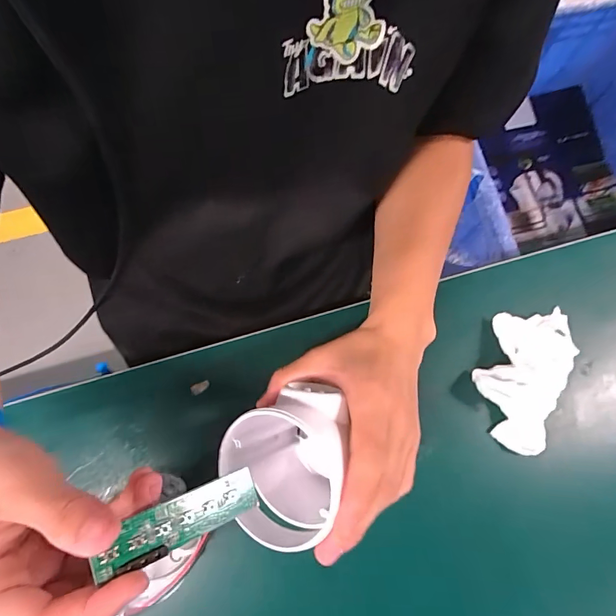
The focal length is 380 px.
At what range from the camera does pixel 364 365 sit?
241mm

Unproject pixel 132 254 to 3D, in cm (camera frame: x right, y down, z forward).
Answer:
(-16.8, -5.0, 34.7)

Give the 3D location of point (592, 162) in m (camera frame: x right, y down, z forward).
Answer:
(0.596, -0.302, 0.907)

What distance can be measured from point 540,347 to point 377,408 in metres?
0.20

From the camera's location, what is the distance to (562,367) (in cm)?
33.0

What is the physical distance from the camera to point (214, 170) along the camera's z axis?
0.37 metres

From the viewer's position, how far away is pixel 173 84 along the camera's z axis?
333 millimetres

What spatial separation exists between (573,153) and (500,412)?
0.84 m

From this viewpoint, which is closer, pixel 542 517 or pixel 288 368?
pixel 288 368

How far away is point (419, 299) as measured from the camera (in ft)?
0.98

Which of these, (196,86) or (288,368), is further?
(196,86)

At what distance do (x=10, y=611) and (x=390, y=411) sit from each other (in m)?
0.20

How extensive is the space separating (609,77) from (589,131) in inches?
3.82

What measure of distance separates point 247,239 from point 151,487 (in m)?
0.27

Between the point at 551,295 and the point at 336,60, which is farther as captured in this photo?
the point at 551,295

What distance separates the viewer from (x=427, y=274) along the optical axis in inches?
12.06

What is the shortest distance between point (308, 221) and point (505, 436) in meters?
0.26

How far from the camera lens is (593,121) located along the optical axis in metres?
0.91

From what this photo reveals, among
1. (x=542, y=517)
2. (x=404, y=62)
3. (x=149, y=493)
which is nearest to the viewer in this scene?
(x=149, y=493)

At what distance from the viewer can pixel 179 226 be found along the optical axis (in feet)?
1.21

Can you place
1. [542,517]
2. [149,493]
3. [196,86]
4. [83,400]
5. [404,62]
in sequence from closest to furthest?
[149,493] → [404,62] → [83,400] → [196,86] → [542,517]

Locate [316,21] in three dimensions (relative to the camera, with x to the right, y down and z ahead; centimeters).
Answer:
(0.2, -15.9, 22.9)

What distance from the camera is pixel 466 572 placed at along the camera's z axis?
38.1cm
